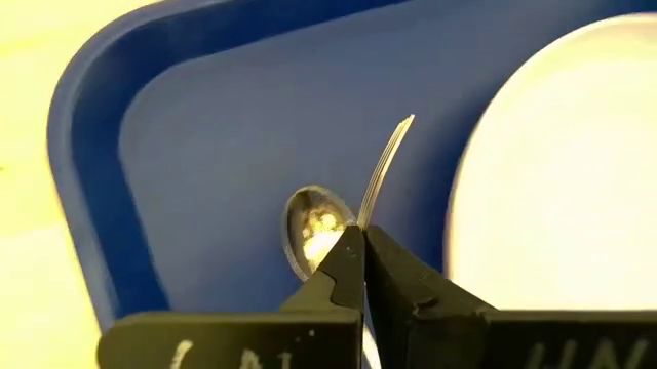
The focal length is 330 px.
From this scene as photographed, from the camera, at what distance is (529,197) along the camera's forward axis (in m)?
0.179

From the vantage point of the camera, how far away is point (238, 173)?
169mm

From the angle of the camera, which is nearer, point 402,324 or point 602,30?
point 402,324

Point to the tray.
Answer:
[113, 195]

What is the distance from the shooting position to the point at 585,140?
189 mm

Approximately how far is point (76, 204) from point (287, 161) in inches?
3.74

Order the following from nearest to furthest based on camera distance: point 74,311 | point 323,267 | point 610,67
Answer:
point 323,267 → point 74,311 → point 610,67

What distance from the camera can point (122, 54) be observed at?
0.153 metres

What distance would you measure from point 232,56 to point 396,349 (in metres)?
0.162

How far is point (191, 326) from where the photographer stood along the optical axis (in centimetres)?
3.5

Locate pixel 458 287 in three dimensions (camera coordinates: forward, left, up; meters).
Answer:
(0.066, -0.025, -0.020)

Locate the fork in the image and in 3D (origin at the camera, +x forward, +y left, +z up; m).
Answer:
[383, 163], at (0.180, -0.028, 0.013)

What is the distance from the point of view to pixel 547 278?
0.579 feet

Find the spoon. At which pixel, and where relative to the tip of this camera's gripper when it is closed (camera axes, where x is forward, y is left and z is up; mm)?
(312,226), offset (36, 18, 2)

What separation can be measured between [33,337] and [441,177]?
8.30 inches

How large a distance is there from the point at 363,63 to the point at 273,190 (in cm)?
8.7

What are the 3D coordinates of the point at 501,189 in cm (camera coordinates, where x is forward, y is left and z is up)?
(17.0, -8.7, -0.1)

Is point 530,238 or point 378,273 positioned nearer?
point 378,273

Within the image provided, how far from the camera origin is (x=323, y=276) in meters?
0.071

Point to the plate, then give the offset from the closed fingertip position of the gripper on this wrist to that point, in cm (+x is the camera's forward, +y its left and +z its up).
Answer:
[561,175], offset (7.6, -11.9, 2.6)

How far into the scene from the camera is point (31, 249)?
0.151 metres
